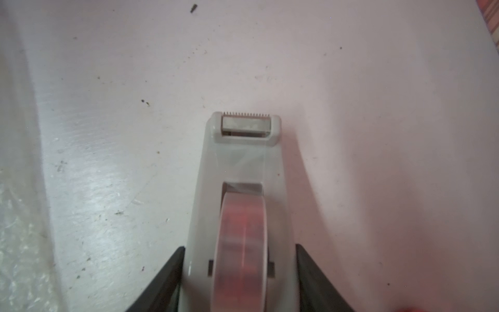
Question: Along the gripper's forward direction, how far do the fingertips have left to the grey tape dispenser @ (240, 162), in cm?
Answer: About 2.4cm, forward only.

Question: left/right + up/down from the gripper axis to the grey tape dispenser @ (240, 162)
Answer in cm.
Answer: It's 0.2cm left and 4.0cm up.

